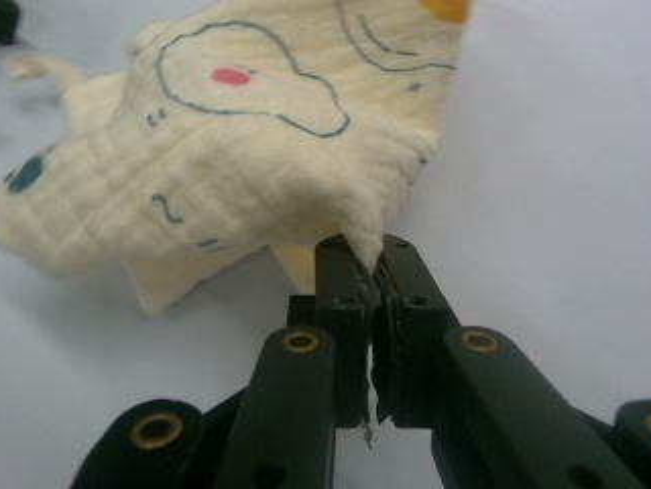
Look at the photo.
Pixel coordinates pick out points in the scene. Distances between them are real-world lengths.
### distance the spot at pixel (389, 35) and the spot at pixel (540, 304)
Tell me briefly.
About 0.109 meters apart.

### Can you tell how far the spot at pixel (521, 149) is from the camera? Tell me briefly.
Roughly 0.177 meters.

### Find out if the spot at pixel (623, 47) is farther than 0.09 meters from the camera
yes

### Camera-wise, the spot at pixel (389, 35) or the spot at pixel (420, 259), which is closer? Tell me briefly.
I'd say the spot at pixel (420, 259).

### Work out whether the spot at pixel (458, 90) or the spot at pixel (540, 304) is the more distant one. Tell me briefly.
The spot at pixel (458, 90), I'd say.

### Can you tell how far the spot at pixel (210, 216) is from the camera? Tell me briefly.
Maybe 0.099 meters.

